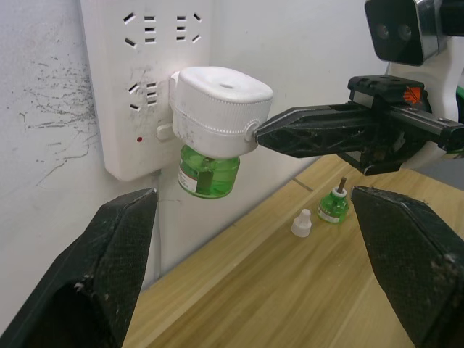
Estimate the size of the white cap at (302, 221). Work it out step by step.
Actual span: about 4.0 cm
Endpoints: (298, 235), (307, 209)
Span in pixels = sqrt((307 - 298)^2 + (235 - 209)^2) = 28 px
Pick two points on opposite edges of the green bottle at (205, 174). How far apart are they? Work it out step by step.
Actual span: about 3.6 cm
Endpoints: (179, 168), (234, 181)
Span in pixels = sqrt((234 - 179)^2 + (181 - 168)^2) = 57 px
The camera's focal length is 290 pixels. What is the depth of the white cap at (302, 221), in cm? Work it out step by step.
Distance = focal length * actual span / span in pixels = 290 * 4.0 / 28 = 41.4 cm
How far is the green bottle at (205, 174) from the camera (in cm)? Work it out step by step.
Distance = focal length * actual span / span in pixels = 290 * 3.6 / 57 = 18.3 cm
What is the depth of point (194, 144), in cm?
16.3
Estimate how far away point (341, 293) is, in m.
0.352
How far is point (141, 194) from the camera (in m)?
0.090
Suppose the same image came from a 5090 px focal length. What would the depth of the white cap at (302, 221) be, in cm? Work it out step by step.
Distance = focal length * actual span / span in pixels = 5090 * 4.0 / 28 = 727.1 cm
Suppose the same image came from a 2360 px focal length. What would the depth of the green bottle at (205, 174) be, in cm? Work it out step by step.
Distance = focal length * actual span / span in pixels = 2360 * 3.6 / 57 = 149.1 cm
